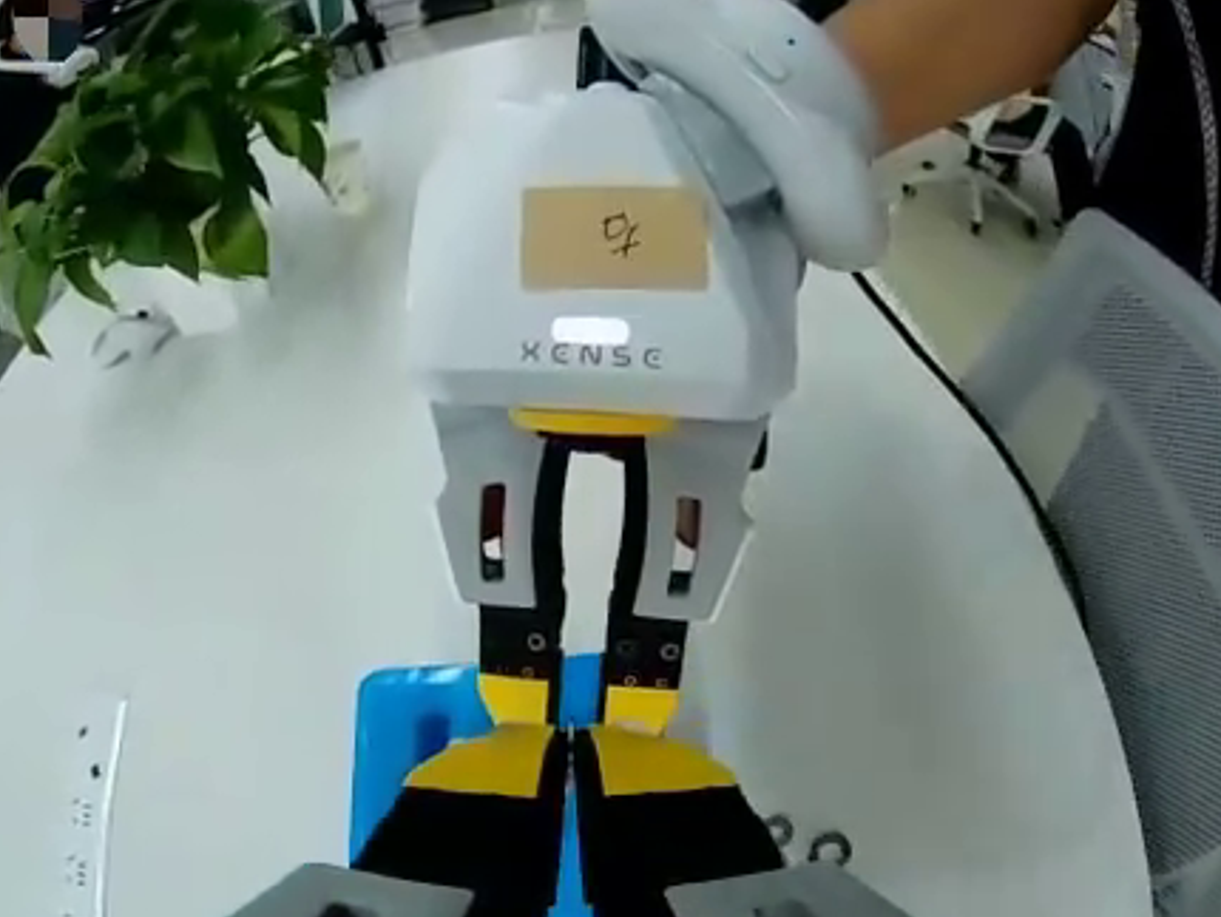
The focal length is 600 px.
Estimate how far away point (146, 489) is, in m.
0.405
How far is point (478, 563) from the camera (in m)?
0.159
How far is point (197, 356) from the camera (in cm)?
51.7
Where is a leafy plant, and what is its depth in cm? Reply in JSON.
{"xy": [140, 177], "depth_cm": 36.0}
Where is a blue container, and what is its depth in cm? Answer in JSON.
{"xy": [413, 708], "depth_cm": 24.8}
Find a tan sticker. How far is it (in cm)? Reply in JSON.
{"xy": [600, 234], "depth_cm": 7.6}
